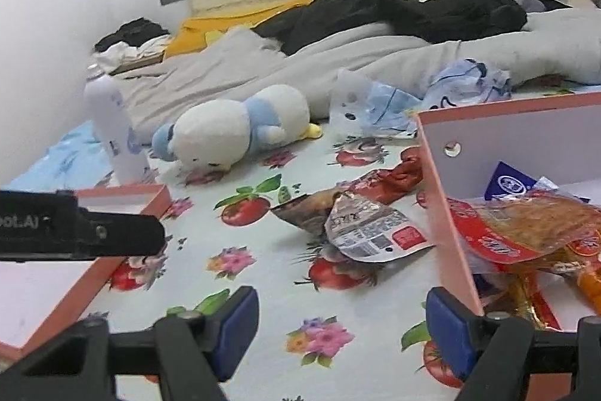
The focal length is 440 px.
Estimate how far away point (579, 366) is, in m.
0.07
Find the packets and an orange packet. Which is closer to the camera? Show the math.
Packets: at (365, 219), depth ~ 46.2 cm
Orange packet: at (549, 227), depth ~ 36.1 cm
Compare the depths: 36.1 < 46.2
Answer: orange packet
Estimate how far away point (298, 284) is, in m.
0.43
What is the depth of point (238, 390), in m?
0.33
